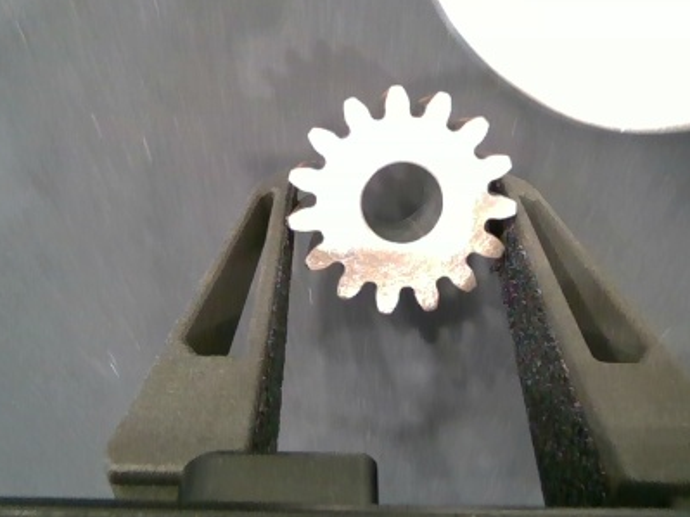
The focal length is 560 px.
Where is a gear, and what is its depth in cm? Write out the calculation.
Location: (396, 139)
Opposite edges: (402, 90), (402, 287)
Apparent size = 287 - 90 = 197 px
Actual size ≈ 3.7 cm
Distance = focal length * actual size / apparent size = 560 * 3.7 / 197 = 10.5 cm
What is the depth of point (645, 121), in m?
0.158
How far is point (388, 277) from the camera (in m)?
0.108
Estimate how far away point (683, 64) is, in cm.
15.6
